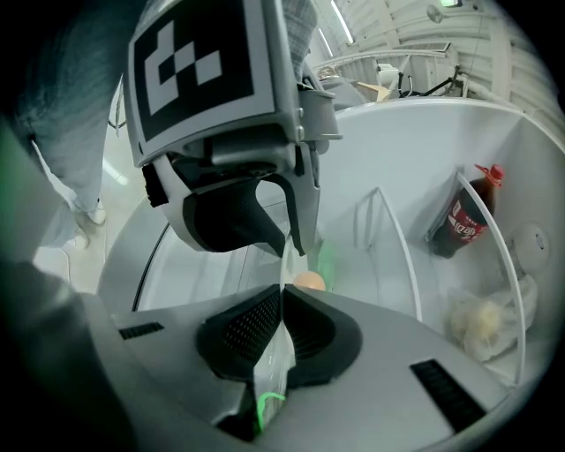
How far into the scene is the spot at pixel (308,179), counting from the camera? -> 10.8 cm from the camera.
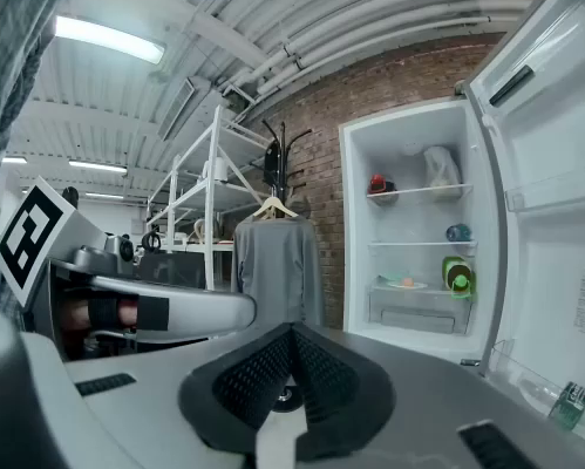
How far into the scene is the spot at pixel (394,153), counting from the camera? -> 69.3 cm from the camera.
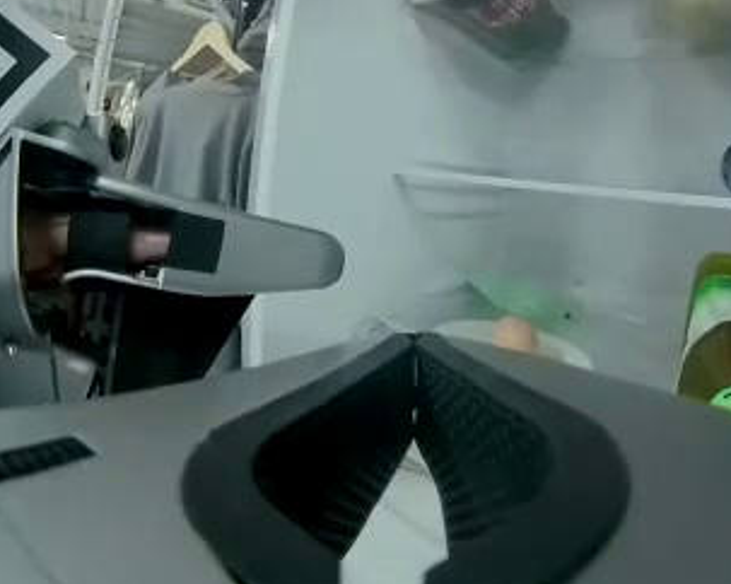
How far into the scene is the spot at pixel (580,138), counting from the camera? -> 45.0 cm from the camera.
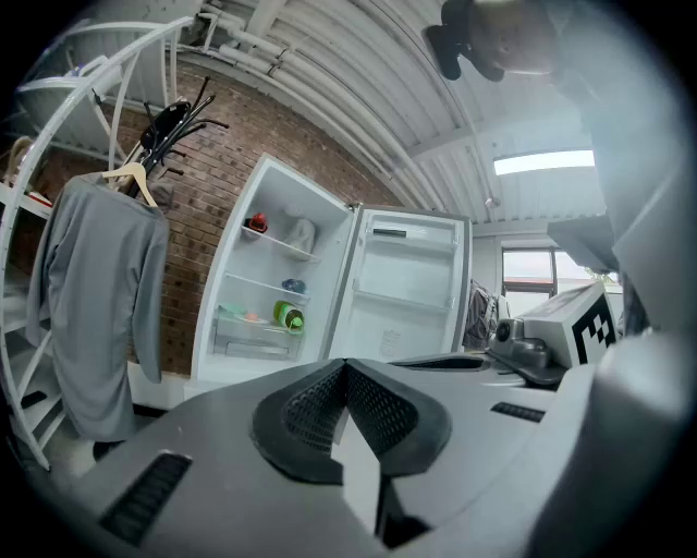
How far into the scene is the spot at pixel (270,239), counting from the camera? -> 66.3 cm from the camera.
